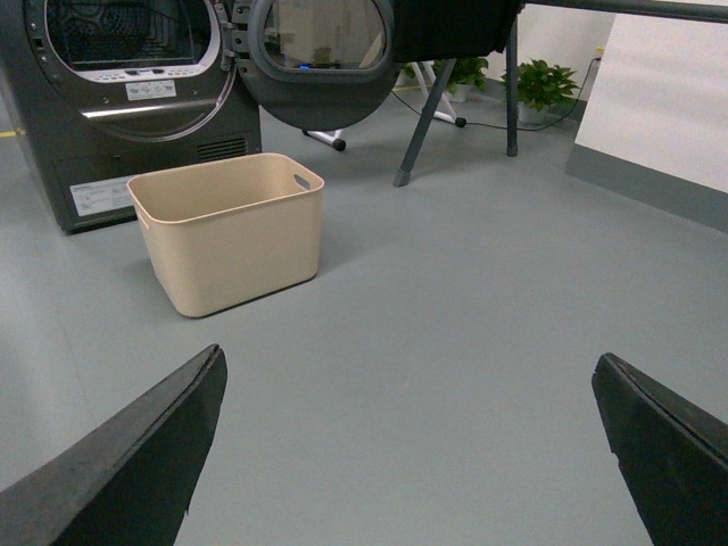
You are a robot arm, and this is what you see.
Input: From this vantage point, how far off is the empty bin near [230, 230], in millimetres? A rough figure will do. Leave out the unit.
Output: 893
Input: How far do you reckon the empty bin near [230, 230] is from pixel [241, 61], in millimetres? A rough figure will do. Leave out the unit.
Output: 566
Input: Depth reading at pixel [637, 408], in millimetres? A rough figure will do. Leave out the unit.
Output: 85
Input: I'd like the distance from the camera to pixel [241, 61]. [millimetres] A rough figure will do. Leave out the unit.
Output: 1190
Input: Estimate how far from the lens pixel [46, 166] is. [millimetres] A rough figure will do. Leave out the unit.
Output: 1094
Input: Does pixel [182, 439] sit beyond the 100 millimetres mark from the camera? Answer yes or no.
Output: No
